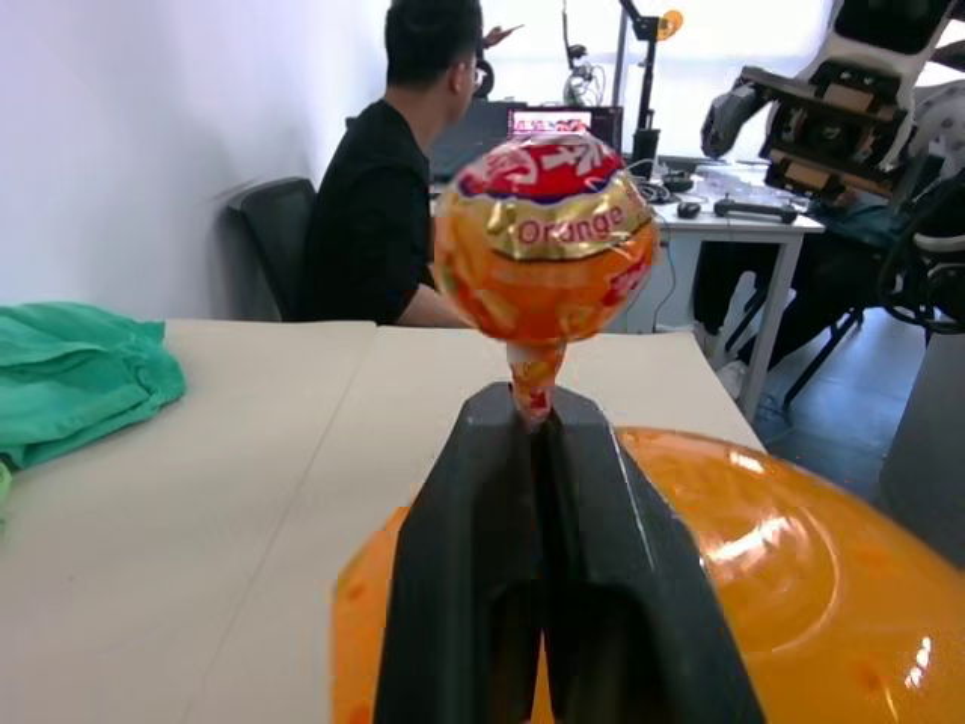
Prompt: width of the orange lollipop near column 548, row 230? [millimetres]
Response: 29

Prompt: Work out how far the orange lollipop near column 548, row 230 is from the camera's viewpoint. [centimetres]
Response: 7.3

